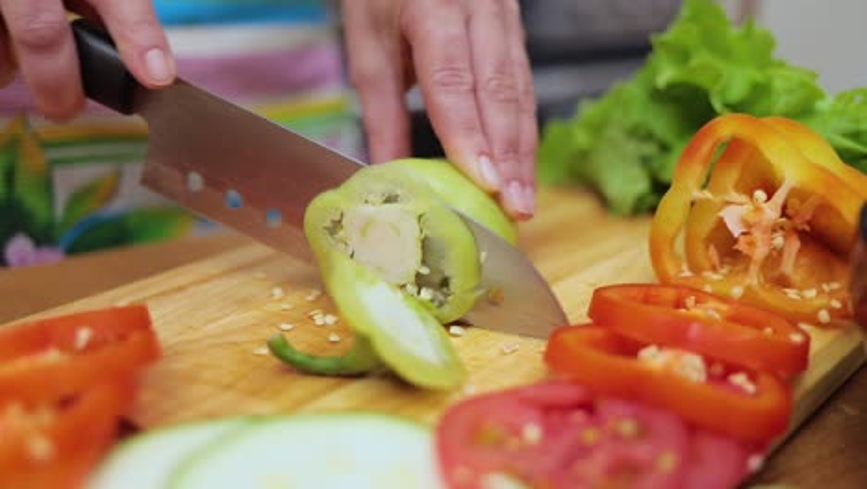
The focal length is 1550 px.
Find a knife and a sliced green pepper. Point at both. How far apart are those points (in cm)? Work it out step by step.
Knife: pixel (276, 178), depth: about 57.3 cm
Sliced green pepper: pixel (402, 238), depth: about 54.5 cm
Offset in the image plane: about 5.2 cm
Depth offset = 57.3 - 54.5 = 2.8 cm
Total distance = sqrt(offset in the image plane^2 + depth offset^2) = sqrt(5.2^2 + 2.8^2) = 5.9 cm
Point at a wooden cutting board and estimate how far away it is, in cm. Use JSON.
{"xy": [280, 289], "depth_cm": 58.6}
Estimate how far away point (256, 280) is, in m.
0.60
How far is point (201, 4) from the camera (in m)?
0.72
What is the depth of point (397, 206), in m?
0.55
